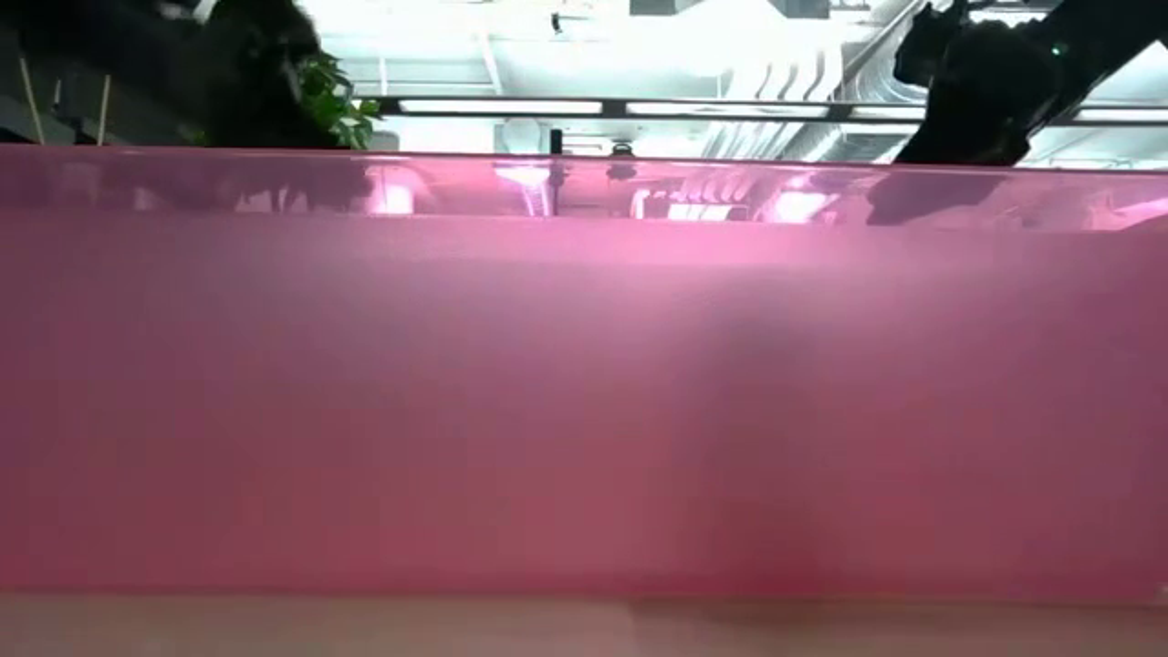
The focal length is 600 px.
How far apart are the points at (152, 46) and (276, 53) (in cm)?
7.3
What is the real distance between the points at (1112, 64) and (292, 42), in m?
0.540
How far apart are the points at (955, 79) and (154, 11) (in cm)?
53.9
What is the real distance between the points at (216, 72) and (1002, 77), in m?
0.430
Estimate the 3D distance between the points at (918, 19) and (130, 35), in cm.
51.1
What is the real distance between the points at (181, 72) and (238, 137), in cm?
4.6
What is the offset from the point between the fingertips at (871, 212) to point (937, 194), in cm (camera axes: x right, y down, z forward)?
5.6, -1.6, 1.4
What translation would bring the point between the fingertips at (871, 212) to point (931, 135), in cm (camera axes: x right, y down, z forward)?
1.5, -3.9, -5.0
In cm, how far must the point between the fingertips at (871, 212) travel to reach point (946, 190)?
6.5
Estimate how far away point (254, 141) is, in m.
0.370
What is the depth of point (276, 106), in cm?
38.2
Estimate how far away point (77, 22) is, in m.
0.369
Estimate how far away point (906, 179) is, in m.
0.388
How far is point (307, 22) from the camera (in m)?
0.418
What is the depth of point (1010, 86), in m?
0.322
